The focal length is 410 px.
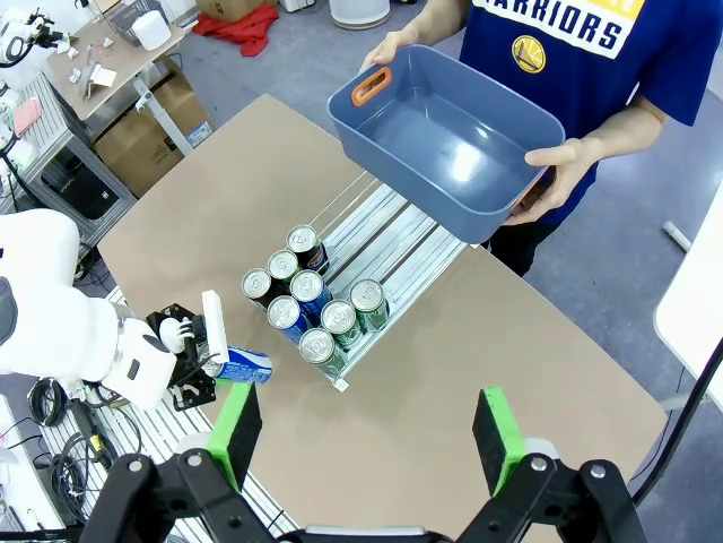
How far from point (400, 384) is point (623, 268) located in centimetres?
144.0

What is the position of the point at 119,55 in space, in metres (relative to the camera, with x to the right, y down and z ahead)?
(-1.098, -1.032, 1.434)

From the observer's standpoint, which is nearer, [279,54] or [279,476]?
[279,476]

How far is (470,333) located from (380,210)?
0.30 m

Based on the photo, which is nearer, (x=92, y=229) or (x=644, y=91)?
(x=644, y=91)

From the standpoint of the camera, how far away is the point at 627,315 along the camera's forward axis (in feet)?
4.94

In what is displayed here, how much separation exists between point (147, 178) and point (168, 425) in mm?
1527

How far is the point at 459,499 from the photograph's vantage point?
1.976 ft

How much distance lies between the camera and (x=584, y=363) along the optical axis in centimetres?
65.2

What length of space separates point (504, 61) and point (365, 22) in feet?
6.75

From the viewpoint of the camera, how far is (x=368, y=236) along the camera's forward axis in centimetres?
79.0

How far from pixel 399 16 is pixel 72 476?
288.5 cm

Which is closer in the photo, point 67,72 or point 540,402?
point 540,402

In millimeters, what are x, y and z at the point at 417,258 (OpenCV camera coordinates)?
(106, -45, 760)

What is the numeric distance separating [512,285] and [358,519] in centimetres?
49.4

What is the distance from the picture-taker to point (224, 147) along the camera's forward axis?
3.063 ft

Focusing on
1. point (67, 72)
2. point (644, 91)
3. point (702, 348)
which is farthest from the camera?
point (67, 72)

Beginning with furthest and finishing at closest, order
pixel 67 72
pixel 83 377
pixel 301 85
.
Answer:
pixel 301 85
pixel 67 72
pixel 83 377

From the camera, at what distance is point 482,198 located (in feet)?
1.80

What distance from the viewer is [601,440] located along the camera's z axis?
0.60 meters

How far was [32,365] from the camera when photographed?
0.28 meters

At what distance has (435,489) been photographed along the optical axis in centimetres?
61.4

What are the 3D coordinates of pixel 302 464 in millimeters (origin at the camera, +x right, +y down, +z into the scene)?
(-100, 312, 657)
